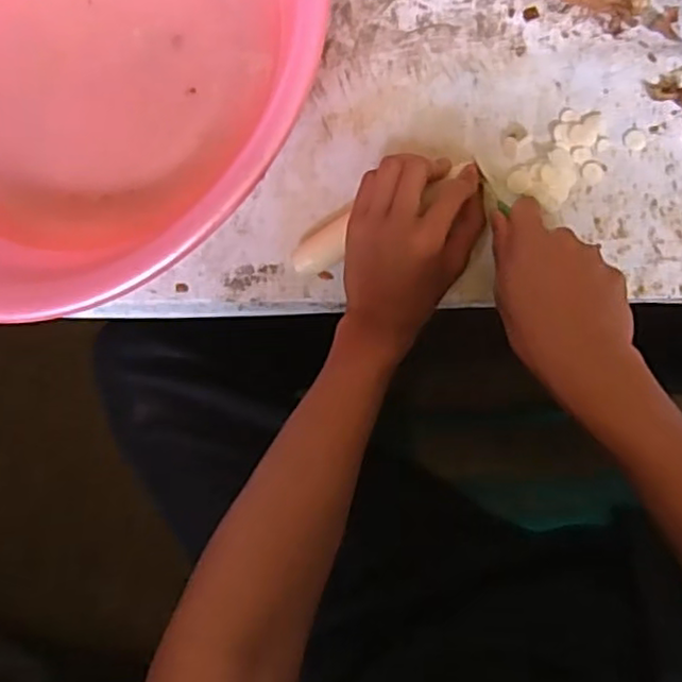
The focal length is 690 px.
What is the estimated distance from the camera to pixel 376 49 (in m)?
0.52

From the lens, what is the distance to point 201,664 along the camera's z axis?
329 mm

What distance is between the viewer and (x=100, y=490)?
1.30m

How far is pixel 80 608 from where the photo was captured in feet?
3.95

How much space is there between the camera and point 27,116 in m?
0.56

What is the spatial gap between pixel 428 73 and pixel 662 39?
17.4cm

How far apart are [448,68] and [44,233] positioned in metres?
0.35

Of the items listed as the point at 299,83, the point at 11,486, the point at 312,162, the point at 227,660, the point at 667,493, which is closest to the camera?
the point at 227,660

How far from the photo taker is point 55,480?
1281 millimetres

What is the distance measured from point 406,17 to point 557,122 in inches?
5.75

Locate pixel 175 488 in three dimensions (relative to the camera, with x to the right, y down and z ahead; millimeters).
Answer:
(-147, 125, 644)

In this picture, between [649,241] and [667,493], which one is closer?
[667,493]

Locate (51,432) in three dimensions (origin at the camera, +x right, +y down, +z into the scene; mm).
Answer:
(-520, 154, 1289)

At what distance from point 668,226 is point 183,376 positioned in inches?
16.72

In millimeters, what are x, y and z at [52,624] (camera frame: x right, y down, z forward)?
(-455, 434, 1181)

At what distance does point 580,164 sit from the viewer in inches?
19.38

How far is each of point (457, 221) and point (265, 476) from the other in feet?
0.71

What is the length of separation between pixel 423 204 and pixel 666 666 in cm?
31.7

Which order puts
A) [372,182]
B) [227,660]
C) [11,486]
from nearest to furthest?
1. [227,660]
2. [372,182]
3. [11,486]

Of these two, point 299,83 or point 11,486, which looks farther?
point 11,486

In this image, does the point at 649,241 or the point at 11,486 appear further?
the point at 11,486

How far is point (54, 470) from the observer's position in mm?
1283

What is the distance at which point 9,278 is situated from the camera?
0.51 meters
